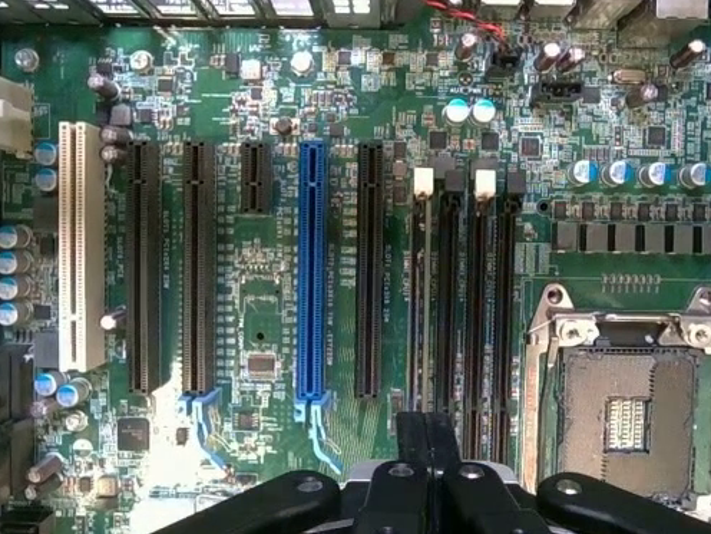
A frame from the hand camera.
Give the depth of the spot at pixel column 422, row 310 relative to the camera. Report lengths in inches. A rough figure will do. Roughly 8 inches from the viewpoint.
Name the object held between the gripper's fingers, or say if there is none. nothing visible
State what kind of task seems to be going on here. computer motherboard assembly or servicing
Length of the straight line joining the white latches at pixel column 423, row 181 and the point at column 473, row 221? Report lengths in inches. A rough figure will do. Estimated: 1 inch.
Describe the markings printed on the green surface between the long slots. small white lettering and outlines
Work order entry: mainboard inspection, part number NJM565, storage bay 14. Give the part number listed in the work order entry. The part number is NJM565.
Estimate the real-world distance between the processor socket at pixel column 625, row 409 and the spot at pixel column 422, row 310. Report lengths in inches. A rough figure will do. I get 3 inches.
What depth does the camera see the processor socket at pixel column 625, row 409 at? Report lengths in inches. A rough figure will do. Estimated at 8 inches.
